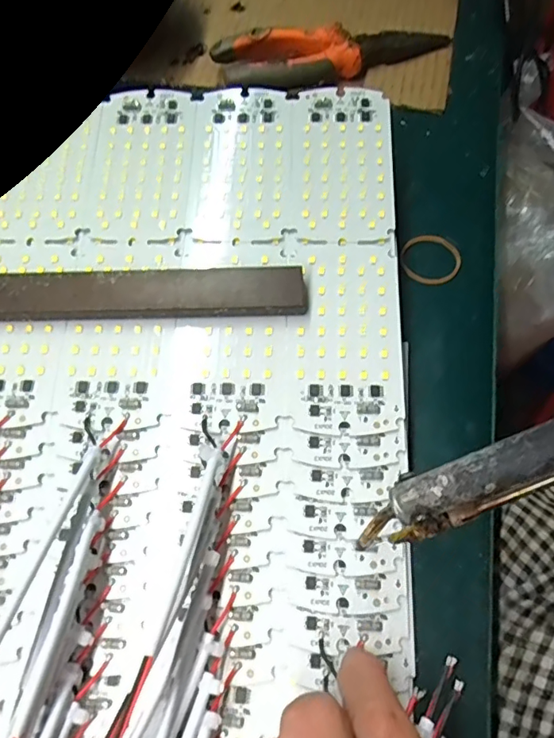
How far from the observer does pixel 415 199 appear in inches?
11.64

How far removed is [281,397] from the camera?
21.7cm

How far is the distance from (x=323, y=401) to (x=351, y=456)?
26 millimetres

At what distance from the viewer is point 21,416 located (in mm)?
219

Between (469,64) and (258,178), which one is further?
(469,64)

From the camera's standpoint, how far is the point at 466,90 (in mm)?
330

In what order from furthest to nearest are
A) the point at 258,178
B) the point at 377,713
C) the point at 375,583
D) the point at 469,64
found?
1. the point at 469,64
2. the point at 258,178
3. the point at 375,583
4. the point at 377,713

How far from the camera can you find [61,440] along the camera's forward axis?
0.218m

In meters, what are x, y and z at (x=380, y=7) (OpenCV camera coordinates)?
(0.074, -0.257, 0.365)

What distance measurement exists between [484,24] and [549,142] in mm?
207

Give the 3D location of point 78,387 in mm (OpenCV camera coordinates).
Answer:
(-86, 8, 222)

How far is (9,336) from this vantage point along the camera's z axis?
0.231 m

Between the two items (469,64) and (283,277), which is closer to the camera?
(283,277)

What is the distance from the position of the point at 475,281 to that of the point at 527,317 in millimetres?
238

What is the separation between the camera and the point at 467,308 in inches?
10.33

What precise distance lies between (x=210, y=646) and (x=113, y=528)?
0.196ft

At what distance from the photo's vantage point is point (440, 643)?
201 millimetres

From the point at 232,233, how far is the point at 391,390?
0.343ft

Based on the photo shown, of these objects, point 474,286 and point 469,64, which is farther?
point 469,64

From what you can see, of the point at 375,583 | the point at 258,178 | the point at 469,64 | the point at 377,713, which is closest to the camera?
the point at 377,713

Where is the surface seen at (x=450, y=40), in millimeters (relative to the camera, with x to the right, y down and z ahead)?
(116, -219, 342)

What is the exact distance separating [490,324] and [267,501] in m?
0.144

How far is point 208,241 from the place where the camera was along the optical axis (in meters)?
0.244
